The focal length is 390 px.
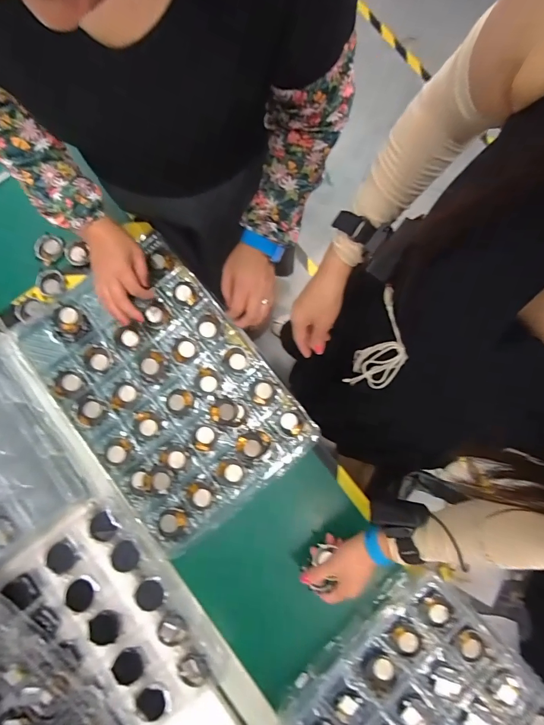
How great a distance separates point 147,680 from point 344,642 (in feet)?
0.925

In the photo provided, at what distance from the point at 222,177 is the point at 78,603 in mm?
655

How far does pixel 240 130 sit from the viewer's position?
518mm

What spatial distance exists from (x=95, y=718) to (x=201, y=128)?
0.795 meters

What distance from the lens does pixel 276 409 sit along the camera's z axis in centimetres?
62.4

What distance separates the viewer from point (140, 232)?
26.83 inches

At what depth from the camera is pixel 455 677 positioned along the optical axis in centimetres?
54.2

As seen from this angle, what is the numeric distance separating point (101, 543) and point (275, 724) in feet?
1.212

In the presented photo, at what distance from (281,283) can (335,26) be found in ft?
3.421

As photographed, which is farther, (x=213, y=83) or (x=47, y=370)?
(x=47, y=370)

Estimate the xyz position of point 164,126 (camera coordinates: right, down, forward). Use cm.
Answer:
(-14.1, -30.9, 50.6)

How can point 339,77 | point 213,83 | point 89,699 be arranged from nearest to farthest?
1. point 339,77
2. point 213,83
3. point 89,699

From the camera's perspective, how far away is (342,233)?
0.443m

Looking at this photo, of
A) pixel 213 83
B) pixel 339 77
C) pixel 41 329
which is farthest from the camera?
pixel 41 329

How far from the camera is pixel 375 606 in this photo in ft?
1.890

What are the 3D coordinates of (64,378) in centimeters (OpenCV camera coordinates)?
(-33.2, 2.5, 62.1)

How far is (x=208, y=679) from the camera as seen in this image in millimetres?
558

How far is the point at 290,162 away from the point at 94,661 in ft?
2.475

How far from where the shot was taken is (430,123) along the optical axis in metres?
0.366

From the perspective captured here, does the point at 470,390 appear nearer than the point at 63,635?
Yes

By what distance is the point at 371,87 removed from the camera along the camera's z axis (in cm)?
156.6

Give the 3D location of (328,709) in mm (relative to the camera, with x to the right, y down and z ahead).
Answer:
(78, 482, 538)

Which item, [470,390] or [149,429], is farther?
[149,429]
